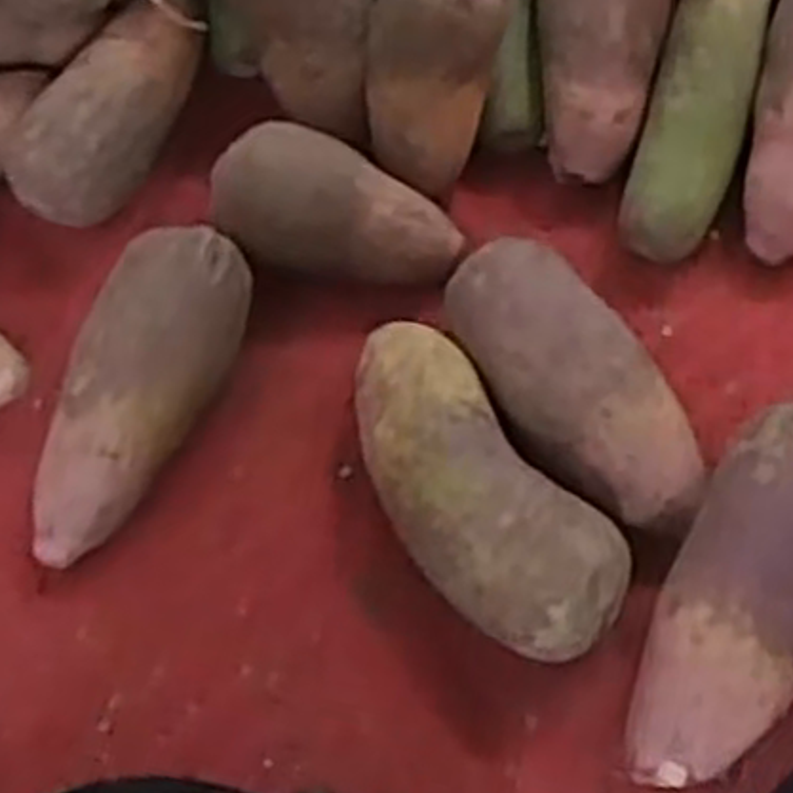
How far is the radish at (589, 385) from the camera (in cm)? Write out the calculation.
Endpoints: (481, 245), (671, 528)
Actual size: about 17.3 cm
Apparent size = sqrt((671 - 481)^2 + (528 - 245)^2) = 341 px
Focal length: about 1290 px
Distance from the camera = focal length * actual size / apparent size = 1290 * 17.3 / 341 = 65.4 cm
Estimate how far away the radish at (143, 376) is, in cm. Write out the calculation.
Endpoints: (212, 227), (44, 566)
Actual size: about 19.2 cm
Apparent size = sqrt((212 - 44)^2 + (566 - 227)^2) = 378 px
Distance from the camera = focal length * actual size / apparent size = 1290 * 19.2 / 378 = 65.5 cm
